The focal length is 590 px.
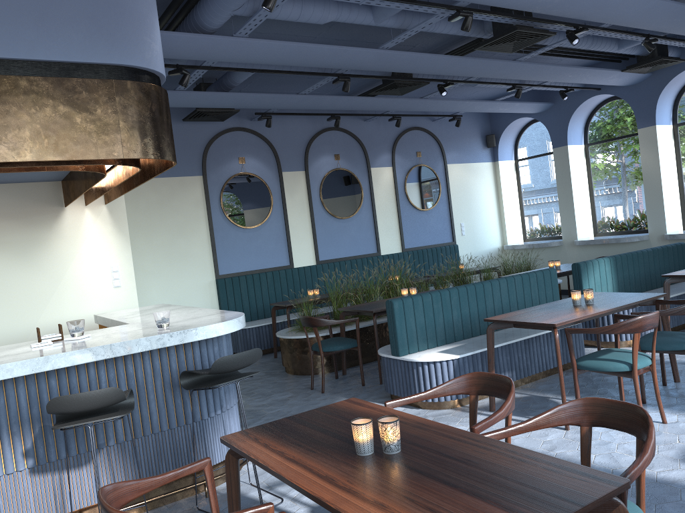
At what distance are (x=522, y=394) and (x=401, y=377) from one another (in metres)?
1.05

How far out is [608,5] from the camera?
5.53m

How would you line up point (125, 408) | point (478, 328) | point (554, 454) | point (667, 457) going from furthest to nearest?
1. point (478, 328)
2. point (554, 454)
3. point (667, 457)
4. point (125, 408)

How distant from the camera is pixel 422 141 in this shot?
1094 cm

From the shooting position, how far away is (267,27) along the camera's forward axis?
253 inches

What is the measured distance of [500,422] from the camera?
4511mm

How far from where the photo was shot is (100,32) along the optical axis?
3689 mm

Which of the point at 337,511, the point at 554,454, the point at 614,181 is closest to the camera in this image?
the point at 337,511

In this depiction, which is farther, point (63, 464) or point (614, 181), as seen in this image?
point (614, 181)

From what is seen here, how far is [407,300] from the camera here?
5.21 meters

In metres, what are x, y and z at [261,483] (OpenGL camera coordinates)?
(-0.53, -1.49, -3.90)

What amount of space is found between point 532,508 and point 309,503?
7.17ft

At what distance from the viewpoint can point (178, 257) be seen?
8.43 m

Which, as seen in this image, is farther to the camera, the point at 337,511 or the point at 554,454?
the point at 554,454

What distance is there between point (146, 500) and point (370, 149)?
7.69 m

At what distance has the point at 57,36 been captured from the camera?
3560 millimetres

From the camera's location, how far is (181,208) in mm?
8487

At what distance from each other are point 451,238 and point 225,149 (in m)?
4.66

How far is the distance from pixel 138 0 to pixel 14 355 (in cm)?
236

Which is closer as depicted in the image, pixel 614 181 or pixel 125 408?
pixel 125 408

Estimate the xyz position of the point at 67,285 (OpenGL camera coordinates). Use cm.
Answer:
(-287, -30, -619)

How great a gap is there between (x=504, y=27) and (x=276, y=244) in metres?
4.66

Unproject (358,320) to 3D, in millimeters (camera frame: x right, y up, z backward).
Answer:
(160, -656, -6032)
